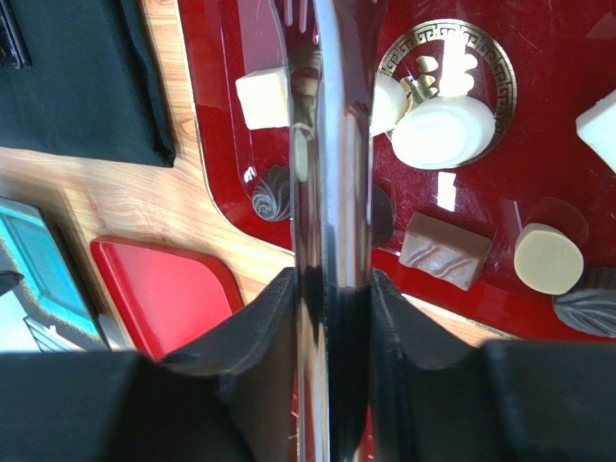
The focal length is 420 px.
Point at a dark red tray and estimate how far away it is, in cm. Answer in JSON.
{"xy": [577, 43], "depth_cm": 12.8}
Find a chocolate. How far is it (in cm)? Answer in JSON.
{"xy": [446, 251], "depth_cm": 16.9}
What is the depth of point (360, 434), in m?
0.115
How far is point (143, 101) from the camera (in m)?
0.242
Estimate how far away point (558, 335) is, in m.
0.170
